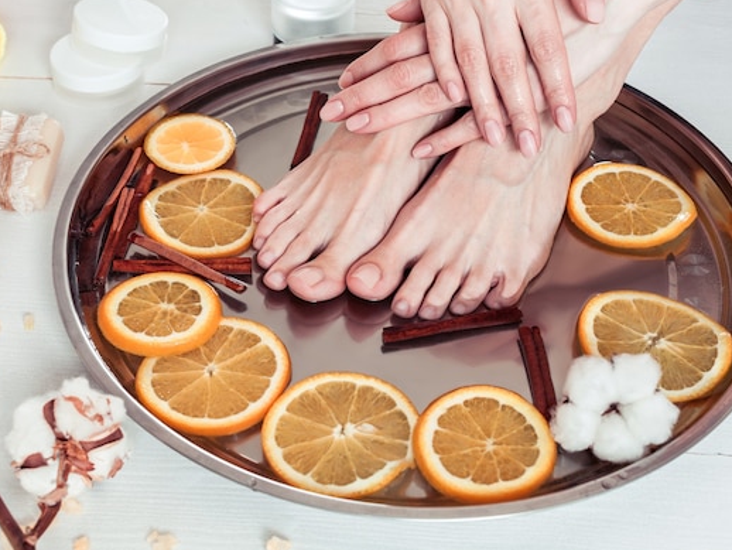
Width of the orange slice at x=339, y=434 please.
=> 77 mm
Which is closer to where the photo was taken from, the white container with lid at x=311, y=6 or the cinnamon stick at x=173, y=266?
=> The cinnamon stick
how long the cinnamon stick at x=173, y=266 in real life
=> 80 mm
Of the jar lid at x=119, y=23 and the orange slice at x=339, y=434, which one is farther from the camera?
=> The jar lid
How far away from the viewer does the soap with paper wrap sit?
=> 934 mm
